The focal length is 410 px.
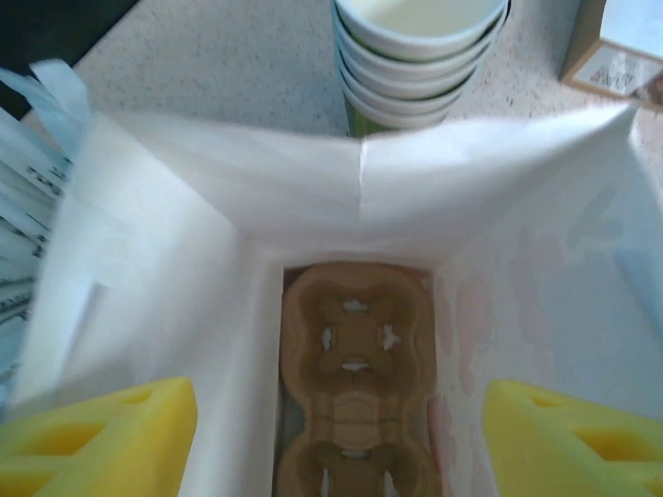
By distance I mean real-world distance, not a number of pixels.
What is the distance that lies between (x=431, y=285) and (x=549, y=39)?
276 mm

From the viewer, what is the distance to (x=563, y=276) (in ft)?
0.356

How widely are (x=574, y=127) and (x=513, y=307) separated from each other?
0.075 meters

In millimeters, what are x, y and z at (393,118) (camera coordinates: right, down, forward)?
(38, -80, 251)

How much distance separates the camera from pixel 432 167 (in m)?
0.098

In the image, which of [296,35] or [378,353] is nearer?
[378,353]

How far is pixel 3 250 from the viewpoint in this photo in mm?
198

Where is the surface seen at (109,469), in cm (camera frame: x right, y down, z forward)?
(-3.3, 3.3, 6.0)

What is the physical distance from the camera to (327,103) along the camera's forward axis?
37.1 cm

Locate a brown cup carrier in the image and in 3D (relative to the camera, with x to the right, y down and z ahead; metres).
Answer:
[358,364], at (0.021, 0.090, 0.316)

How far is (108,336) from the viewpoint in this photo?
0.096 meters

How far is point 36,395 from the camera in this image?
0.078 m

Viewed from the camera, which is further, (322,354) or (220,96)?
(220,96)

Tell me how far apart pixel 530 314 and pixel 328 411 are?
191 mm

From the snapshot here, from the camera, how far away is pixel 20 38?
13.32 inches

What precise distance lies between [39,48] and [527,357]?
44.2 cm

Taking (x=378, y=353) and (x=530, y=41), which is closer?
(x=378, y=353)

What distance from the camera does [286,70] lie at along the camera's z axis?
0.379 meters
